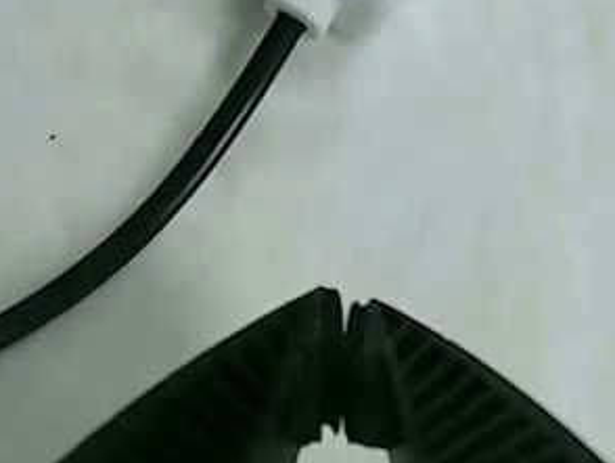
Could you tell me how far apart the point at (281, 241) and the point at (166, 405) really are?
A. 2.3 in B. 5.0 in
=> A.
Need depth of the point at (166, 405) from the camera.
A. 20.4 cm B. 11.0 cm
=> B.
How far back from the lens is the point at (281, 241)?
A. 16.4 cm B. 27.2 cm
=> A.
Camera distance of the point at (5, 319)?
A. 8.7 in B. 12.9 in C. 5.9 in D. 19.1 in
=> C.
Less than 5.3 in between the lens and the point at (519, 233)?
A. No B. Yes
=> A.
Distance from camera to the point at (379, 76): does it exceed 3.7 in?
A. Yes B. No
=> A.
